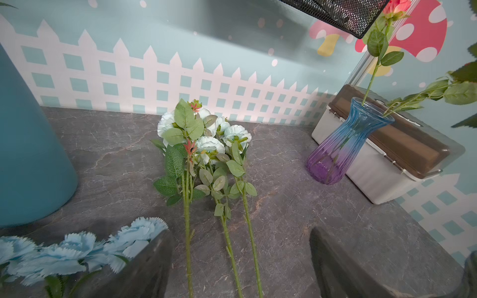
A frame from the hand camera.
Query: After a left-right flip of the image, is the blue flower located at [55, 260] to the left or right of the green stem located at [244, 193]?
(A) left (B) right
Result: (B)
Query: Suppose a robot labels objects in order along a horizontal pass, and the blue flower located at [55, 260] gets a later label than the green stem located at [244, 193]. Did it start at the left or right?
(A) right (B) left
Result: (A)
